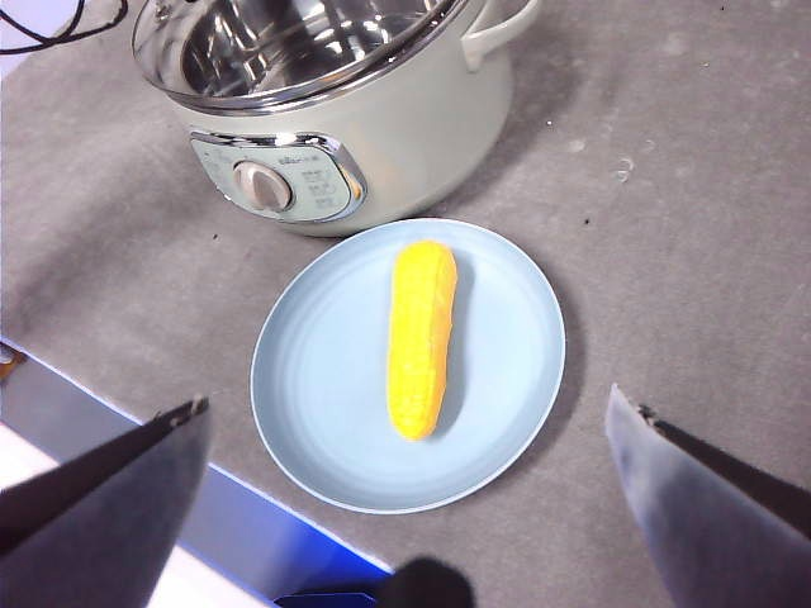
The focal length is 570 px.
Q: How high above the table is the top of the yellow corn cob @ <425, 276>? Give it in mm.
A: 40mm
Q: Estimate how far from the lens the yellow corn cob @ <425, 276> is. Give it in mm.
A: 365mm
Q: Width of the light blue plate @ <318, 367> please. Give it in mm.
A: 202mm
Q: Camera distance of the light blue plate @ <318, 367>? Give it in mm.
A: 390mm
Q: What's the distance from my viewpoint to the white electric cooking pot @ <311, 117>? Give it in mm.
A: 334mm
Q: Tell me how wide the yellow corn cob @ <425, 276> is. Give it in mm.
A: 36mm
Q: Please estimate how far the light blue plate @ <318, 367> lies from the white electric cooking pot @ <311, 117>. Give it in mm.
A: 163mm
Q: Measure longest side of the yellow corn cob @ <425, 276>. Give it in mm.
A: 130mm
